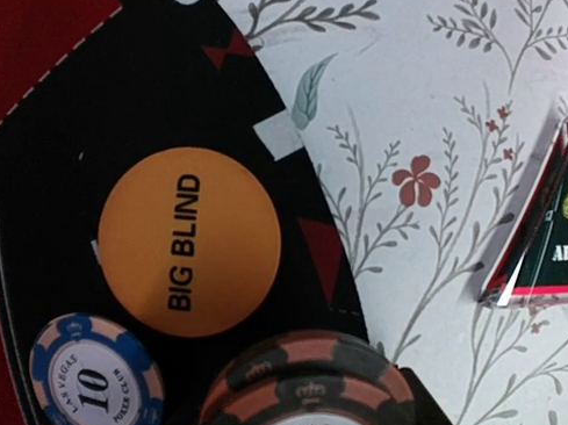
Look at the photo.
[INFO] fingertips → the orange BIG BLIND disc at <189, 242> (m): 0.048
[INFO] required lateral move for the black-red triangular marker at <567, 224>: right
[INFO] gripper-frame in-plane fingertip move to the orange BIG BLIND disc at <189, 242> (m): 0.030 left, 0.033 up
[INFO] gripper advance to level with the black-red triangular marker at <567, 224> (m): 0.026
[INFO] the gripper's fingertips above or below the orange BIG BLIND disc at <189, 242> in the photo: below
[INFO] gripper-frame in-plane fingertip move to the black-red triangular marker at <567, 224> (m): 0.079 right, 0.032 up
